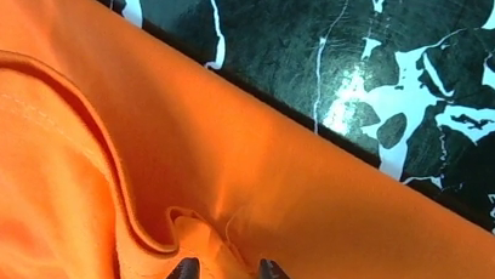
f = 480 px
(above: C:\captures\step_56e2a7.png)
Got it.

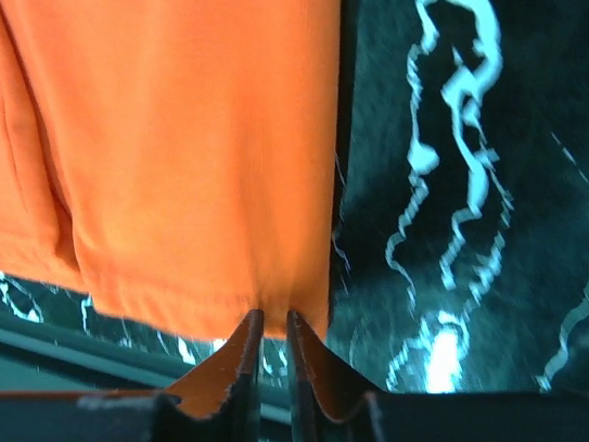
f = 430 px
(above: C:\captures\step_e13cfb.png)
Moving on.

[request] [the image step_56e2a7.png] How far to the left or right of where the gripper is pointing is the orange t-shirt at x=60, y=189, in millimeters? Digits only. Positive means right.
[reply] -59
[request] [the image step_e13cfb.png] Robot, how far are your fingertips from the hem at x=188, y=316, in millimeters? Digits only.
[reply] 34
